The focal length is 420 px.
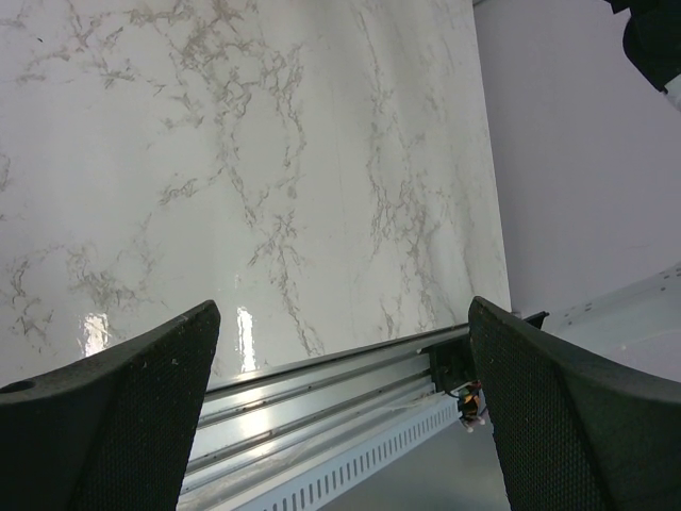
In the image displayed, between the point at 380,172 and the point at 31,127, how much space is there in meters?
0.384

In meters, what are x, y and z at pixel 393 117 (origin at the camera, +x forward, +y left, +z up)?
(0.598, -0.067, 0.200)

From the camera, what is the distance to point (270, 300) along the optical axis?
1.273 ft

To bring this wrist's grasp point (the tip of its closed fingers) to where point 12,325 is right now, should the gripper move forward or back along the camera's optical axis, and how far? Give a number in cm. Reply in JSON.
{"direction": "forward", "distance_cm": 9.1}

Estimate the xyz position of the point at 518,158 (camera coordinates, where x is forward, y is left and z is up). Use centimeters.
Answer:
(89.6, -37.2, 21.3)

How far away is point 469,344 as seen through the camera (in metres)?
0.655

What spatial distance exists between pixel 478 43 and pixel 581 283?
1.913 feet

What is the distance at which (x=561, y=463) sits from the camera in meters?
0.087

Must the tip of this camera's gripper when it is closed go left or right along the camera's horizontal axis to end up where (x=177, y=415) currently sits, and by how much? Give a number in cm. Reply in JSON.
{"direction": "left", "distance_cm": 4.5}

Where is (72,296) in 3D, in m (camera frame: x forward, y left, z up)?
(0.266, 0.176, -0.026)

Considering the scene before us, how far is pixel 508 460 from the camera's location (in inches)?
4.53

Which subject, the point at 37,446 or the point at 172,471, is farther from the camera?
the point at 172,471

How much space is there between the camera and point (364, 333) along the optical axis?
487 millimetres

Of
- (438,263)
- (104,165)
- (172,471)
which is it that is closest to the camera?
(172,471)

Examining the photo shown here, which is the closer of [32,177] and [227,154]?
[32,177]

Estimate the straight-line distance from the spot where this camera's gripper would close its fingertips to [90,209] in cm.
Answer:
22.2

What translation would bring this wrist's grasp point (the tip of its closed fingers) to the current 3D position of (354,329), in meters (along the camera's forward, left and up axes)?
(0.325, -0.011, -0.064)

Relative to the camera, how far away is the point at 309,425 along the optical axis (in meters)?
0.400

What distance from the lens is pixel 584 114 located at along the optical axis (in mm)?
817

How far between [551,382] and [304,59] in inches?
18.19

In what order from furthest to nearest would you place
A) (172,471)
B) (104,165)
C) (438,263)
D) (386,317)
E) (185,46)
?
(438,263) → (386,317) → (185,46) → (104,165) → (172,471)

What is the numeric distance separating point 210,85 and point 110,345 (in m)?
0.232

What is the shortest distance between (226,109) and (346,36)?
0.243 metres

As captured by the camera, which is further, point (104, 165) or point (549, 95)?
point (549, 95)

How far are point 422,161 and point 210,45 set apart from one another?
1.218 ft

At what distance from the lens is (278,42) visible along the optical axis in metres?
0.438

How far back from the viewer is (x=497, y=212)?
2.865 ft
